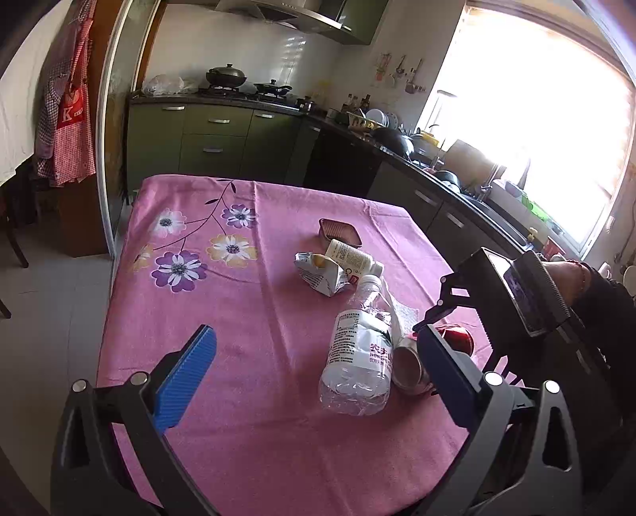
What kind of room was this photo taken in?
It was taken in a kitchen.
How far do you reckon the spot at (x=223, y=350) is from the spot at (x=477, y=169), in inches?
58.0
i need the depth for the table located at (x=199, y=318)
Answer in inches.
9.1
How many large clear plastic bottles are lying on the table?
There is one large clear plastic bottle on the table.
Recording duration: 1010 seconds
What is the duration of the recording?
The recording lasts 1010 seconds.
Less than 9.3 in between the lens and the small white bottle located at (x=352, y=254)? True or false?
False.
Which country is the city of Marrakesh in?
Marrakesh is in Morocco.
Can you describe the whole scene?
A table with a flowery cloth stands in a kitchen, with a clear plastic bottle, a crumpled packet, a small brown tray and other items grouped on it. Green cabinets with a dark counter run along the back, and a bright window is on the right. Black gripper jaws reach in from the bottom, and a person's hand is at the right edge.
